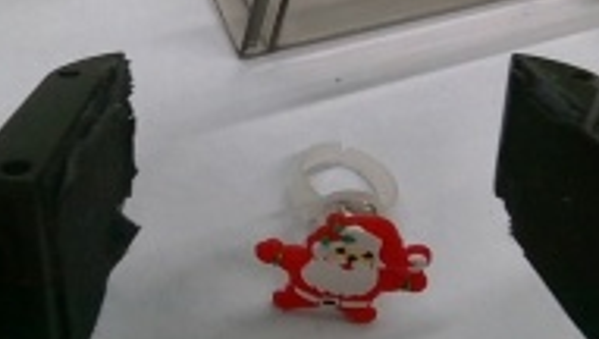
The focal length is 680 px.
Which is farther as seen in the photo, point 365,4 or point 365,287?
point 365,4

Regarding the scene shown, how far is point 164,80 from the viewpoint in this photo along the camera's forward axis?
14.1 centimetres

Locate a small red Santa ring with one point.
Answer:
(337,252)

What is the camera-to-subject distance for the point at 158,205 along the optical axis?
5.06 inches

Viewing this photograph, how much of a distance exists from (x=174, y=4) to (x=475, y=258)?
0.084 meters

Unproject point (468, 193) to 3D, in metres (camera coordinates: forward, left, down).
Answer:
(0.143, -0.035, 0.004)

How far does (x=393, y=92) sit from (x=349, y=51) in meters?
0.014

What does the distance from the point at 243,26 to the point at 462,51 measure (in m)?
0.053

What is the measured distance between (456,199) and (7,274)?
0.096m

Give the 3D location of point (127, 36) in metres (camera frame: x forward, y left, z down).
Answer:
(0.145, 0.038, -0.029)

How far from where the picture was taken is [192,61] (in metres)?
0.145

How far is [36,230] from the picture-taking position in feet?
0.211

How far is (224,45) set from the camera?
0.487ft

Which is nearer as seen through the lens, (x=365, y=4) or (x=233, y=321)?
(x=233, y=321)

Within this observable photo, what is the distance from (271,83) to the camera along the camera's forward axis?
14.6cm

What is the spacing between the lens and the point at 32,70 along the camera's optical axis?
0.448ft

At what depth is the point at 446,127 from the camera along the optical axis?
14.9cm

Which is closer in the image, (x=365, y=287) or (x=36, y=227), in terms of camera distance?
(x=36, y=227)
